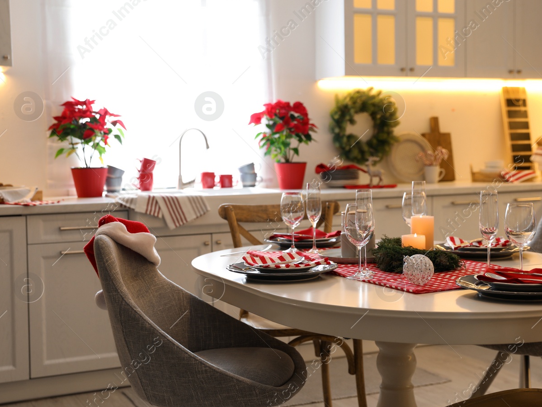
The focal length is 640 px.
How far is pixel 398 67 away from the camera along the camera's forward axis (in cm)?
385

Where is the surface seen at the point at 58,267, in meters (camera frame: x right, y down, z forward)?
(-0.96, 0.29, 2.94)

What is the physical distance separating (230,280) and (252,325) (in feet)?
2.04

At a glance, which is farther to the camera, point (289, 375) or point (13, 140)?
point (13, 140)

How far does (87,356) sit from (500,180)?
2686mm

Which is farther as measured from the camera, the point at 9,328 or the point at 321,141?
the point at 321,141

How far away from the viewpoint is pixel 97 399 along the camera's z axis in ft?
9.80

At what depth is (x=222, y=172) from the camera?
3.84 metres

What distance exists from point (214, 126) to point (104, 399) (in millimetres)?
1639

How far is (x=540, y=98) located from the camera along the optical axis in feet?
15.1

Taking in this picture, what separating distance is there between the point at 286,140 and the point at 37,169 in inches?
53.6

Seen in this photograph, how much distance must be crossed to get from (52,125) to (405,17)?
214 centimetres

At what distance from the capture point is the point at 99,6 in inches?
138

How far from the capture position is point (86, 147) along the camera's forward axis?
3503mm

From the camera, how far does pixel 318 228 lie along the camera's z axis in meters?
2.74

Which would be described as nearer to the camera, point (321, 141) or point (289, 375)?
point (289, 375)

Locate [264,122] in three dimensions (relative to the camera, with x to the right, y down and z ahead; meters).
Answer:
(-0.04, -0.49, 3.86)

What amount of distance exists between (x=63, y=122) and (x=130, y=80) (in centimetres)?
53

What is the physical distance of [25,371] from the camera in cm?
290

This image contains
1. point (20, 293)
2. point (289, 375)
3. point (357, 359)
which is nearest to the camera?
point (289, 375)

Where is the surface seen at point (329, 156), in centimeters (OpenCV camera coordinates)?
(37, -30, 405)

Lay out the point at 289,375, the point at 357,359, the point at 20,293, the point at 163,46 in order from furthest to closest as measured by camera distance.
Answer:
the point at 163,46, the point at 20,293, the point at 357,359, the point at 289,375

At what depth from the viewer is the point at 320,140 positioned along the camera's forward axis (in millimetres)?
4017
